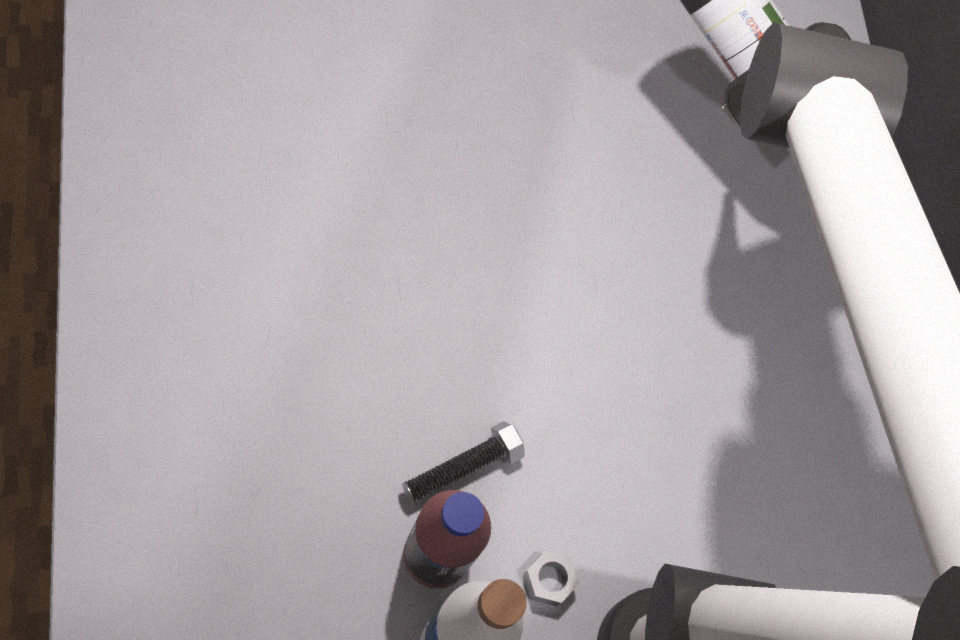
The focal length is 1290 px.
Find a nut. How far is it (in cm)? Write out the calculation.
Pixel: (565, 572)
Edges: (534, 563), (568, 594)
Apparent span = sqrt((568 - 534)**2 + (594 - 563)**2) = 46 px
True span ~ 3.7 cm
Depth = focal length * true span / apparent span = 1290 * 3.7 / 46 = 103.8 cm
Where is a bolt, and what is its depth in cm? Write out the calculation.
Pixel: (468, 462)
Edges: (405, 493), (520, 436)
Apparent span = sqrt((520 - 405)**2 + (493 - 436)**2) = 128 px
True span ~ 10.9 cm
Depth = focal length * true span / apparent span = 1290 * 10.9 / 128 = 109.9 cm
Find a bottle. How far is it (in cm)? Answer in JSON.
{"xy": [480, 613], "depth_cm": 84.9}
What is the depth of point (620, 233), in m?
1.216
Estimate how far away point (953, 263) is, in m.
1.196
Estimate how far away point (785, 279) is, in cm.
122.5
